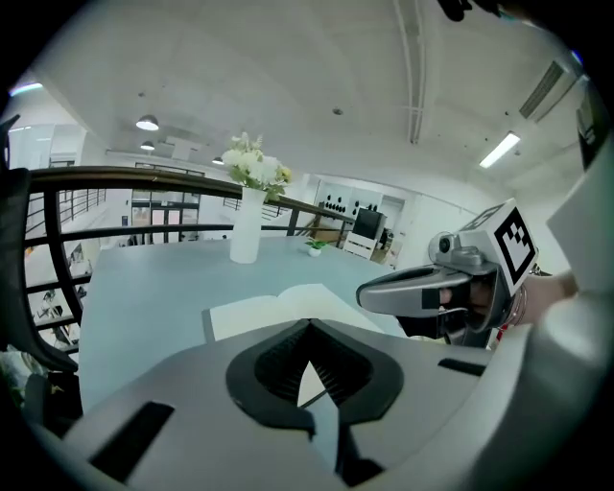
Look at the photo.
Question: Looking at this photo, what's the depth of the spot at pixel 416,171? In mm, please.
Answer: Around 2813 mm.

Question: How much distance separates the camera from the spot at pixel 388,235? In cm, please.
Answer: Depth: 483.6 cm.

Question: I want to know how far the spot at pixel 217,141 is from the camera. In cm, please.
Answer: Around 390.6 cm.

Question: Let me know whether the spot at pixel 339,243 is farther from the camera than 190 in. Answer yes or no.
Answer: No

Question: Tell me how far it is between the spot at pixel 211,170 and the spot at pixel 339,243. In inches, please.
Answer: Estimated: 245.6 in.

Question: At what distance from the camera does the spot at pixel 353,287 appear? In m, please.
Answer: I'd estimate 0.499 m.

